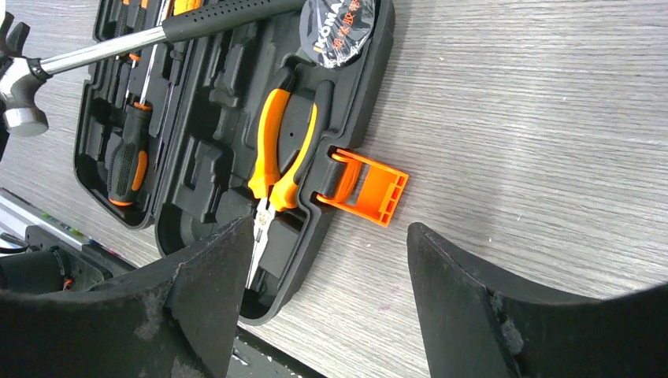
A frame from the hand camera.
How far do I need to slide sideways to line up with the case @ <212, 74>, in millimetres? Left 94 mm
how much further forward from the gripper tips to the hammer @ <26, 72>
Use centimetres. ~11.5 cm
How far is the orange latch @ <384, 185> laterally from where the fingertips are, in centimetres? Right 3.3 cm
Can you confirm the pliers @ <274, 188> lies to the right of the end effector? No
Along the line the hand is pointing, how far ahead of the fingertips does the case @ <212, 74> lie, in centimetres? ~15.5 cm
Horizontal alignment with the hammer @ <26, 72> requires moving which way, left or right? Left
